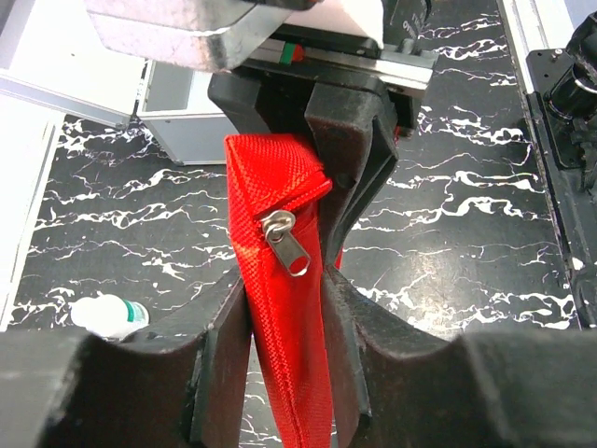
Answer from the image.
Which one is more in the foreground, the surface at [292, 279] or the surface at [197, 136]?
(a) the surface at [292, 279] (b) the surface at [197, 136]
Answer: a
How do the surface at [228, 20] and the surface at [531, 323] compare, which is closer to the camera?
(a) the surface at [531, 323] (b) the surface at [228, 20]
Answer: b
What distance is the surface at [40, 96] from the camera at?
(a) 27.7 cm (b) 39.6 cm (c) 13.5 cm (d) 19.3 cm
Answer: b
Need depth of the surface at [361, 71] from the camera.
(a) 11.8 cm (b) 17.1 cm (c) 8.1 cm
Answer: a
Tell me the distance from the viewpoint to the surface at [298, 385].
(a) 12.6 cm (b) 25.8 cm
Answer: a
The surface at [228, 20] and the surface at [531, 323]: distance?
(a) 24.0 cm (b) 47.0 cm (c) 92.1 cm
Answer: b
